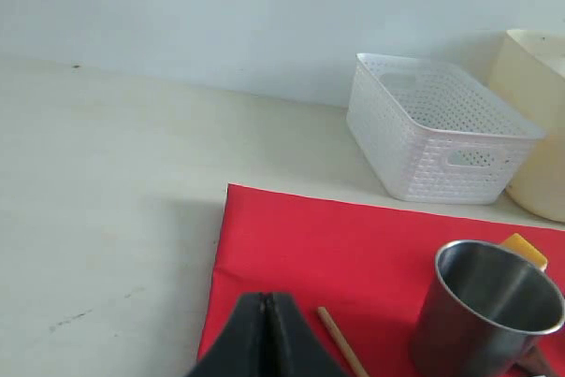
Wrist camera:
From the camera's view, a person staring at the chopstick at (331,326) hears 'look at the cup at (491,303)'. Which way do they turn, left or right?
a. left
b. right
b
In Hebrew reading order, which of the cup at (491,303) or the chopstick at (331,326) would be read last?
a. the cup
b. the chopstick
b
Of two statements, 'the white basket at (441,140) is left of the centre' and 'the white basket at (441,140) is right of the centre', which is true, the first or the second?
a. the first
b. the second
b
